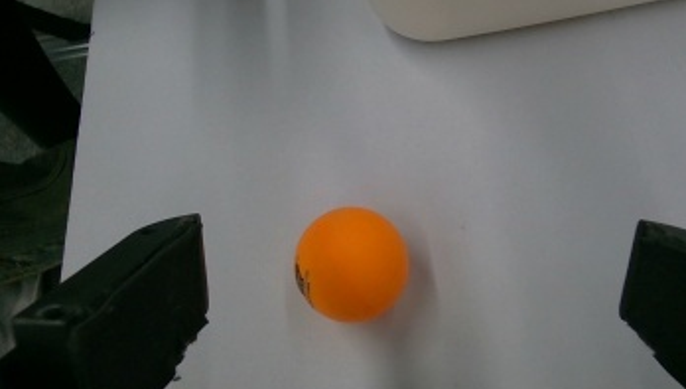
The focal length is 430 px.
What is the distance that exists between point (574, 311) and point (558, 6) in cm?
12.9

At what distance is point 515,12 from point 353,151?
0.09 metres

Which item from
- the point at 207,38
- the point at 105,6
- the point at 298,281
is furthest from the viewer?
the point at 105,6

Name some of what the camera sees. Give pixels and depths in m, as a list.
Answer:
- ball [351,261]: 0.138 m

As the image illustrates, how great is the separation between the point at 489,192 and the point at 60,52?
53.89 inches

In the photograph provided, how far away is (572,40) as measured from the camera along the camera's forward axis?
0.20 metres

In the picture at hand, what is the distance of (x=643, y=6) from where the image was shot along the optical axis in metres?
0.20

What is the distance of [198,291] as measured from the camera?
0.08 m

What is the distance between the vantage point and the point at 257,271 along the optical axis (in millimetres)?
178

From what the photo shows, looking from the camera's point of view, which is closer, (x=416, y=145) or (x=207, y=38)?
(x=416, y=145)

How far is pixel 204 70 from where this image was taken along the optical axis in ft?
0.73

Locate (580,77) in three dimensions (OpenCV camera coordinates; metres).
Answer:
(0.108, -0.053, 0.188)

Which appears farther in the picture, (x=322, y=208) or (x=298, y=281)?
(x=322, y=208)

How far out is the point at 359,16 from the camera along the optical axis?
22.2 centimetres

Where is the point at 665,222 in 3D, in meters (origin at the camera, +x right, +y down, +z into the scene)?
(0.125, 0.011, 0.158)

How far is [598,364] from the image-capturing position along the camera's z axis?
0.471 feet

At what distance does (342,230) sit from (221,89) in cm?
11.6

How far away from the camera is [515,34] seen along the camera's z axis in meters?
0.20
